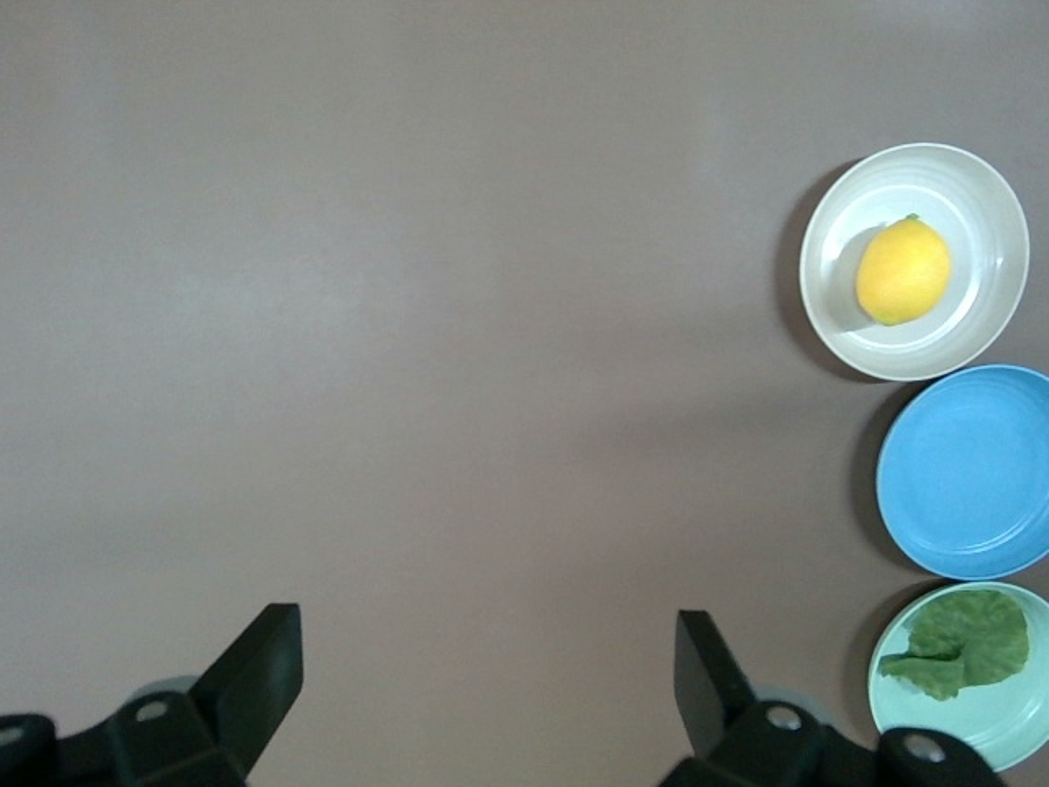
Q1. Where in 3D space is the lettuce, relative to the camera? Use the camera axes x right, y down, z forward and give the answer in millimeters.
A1. 414, 217, 591

Q2. Relative to the camera, what is the 3D location of the lemon? Give three values in millimeters along the axes x right, y down, z forward.
A2. 296, -106, 496

